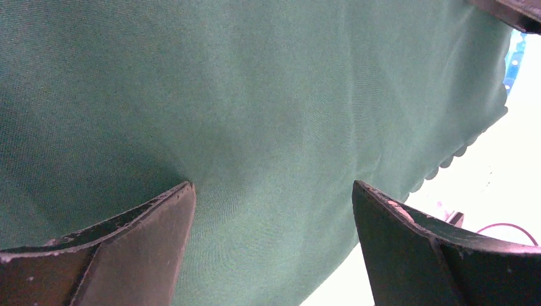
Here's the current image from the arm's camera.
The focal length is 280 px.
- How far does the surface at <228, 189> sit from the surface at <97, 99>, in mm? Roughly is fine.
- 81 mm.
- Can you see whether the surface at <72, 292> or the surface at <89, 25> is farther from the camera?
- The surface at <89, 25>.
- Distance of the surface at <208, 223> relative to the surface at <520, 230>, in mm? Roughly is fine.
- 827 mm.
